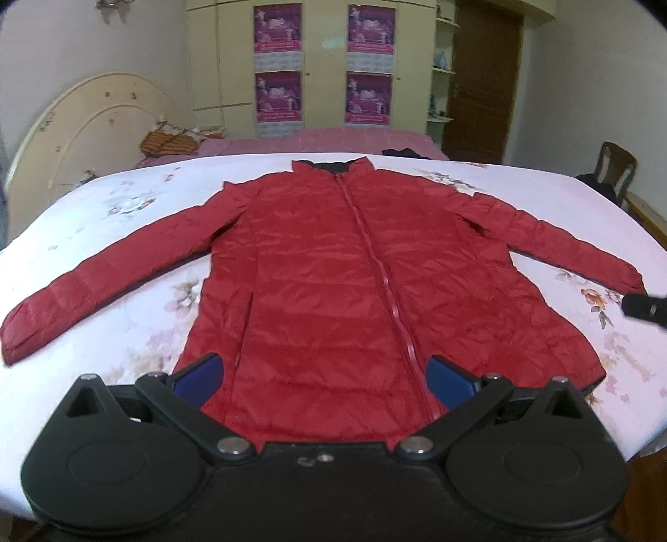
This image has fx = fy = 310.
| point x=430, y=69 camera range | 6.7 feet |
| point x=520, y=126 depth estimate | 8.4 feet |
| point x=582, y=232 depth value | 1.7 feet |
